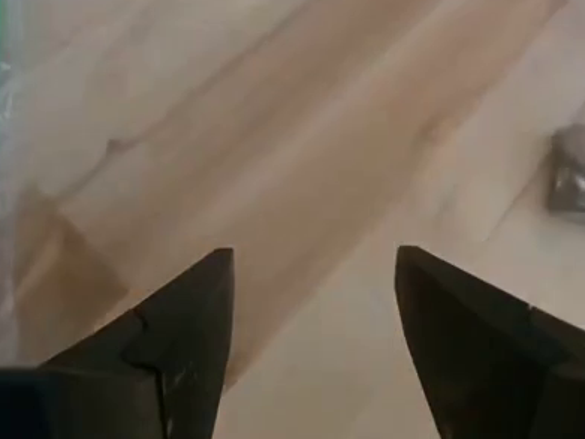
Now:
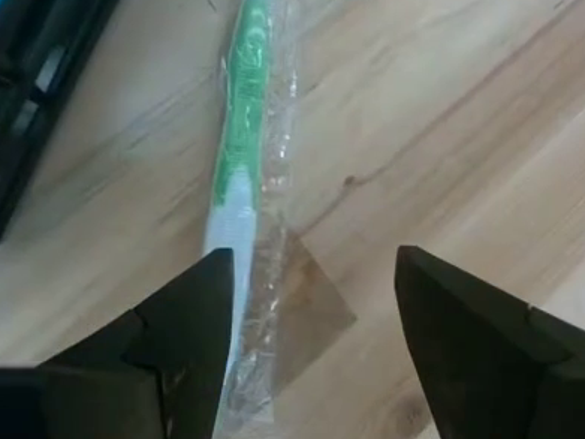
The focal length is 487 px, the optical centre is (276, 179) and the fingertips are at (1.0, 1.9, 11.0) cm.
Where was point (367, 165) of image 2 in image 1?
[134, 127]
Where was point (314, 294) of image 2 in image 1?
[77, 266]
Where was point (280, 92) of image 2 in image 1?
[17, 48]
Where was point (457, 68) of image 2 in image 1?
[231, 26]
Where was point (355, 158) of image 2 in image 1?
[119, 119]
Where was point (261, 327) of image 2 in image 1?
[6, 304]
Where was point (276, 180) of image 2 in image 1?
[22, 144]
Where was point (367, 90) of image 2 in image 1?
[129, 48]
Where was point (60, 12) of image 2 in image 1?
out of view
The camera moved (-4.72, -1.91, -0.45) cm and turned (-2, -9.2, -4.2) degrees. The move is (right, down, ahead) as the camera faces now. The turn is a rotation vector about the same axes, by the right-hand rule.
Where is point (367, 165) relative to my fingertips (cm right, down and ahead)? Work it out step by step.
Same point in image 1: (134, 127)
Lens distortion: small
Corrected for the turn = (134, 127) rotated by (2, 9.2, 4.2) degrees = (220, 104)
Parallax in x = 220 - 367 = -147 px
Pixels from centre = 220 - 276 = -56 px
Depth = (focal length * move right - pixels from centre * move ahead) / parallax = (487 * (-4.72) - (-56) * (-0.45)) / (-147) = (-2298.64 - 25.2) / (-147) = -2323.84 / (-147) = 15.8 cm
Right of the camera = (x - centre x) * depth / focal length = (367 - 276) * 15.8 / 487 = 3.0 cm
Down from the camera = (y - centre y) * depth / focal length = (165 - 179) * 15.8 / 487 = -0.5 cm
From the fingertips = (right, down, depth) - fingertips = (3.0, -0.5, 15.8) - (1.0, 1.9, 11.0) = (2.0, -2.4, 4.8) cm
Between the fingers? no
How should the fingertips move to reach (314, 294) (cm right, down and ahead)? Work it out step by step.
Same point in image 1: (77, 266)
Lens distortion: small
Corrected for the turn = (77, 266) rotated by (2, 9.2, 4.2) degrees = (159, 233)
Parallax in x = 159 - 314 = -155 px
Pixels from centre = 159 - 276 = -117 px
Depth = (focal length * move right - pixels from centre * move ahead) / parallax = (487 * (-4.72) - (-117) * (-0.45)) / (-155) = (-2298.64 - 52.65) / (-155) = -2351.29 / (-155) = 15.2 cm
Right of the camera = (x - centre x) * depth / focal length = (314 - 276) * 15.2 / 487 = 1.2 cm
Down from the camera = (y - centre y) * depth / focal length = (294 - 179) * 15.2 / 487 = 3.6 cm
From the fingertips = (right, down, depth) - fingertips = (1.2, 3.6, 15.2) - (1.0, 1.9, 11.0) = (0.2, 1.7, 4.2) cm
Between the fingers? no
